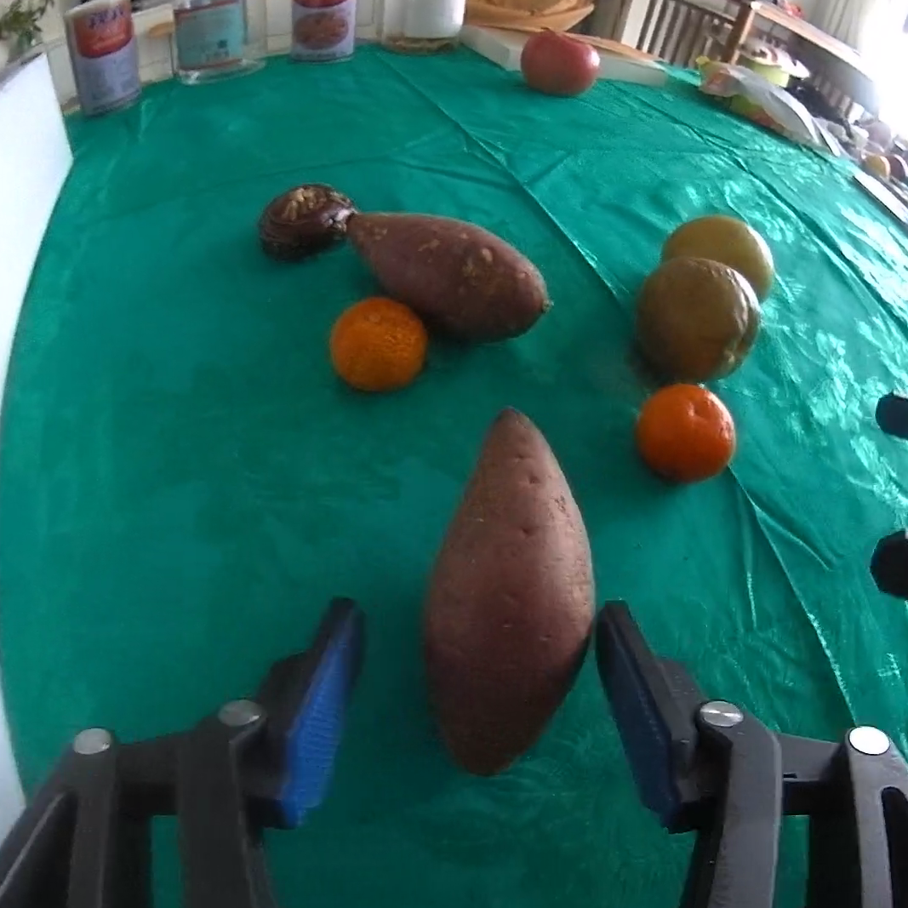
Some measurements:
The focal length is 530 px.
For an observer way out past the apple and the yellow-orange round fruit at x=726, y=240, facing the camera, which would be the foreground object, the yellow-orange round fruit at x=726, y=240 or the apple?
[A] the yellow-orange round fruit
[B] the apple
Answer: [B]
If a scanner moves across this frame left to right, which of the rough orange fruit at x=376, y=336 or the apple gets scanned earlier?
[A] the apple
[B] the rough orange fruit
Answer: [B]
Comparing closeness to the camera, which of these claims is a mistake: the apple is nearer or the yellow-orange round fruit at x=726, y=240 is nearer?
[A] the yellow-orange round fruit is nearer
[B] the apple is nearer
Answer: [B]
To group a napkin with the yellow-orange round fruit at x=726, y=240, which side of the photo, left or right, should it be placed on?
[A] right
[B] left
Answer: [A]
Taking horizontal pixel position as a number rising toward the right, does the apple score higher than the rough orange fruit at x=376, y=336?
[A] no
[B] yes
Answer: [B]
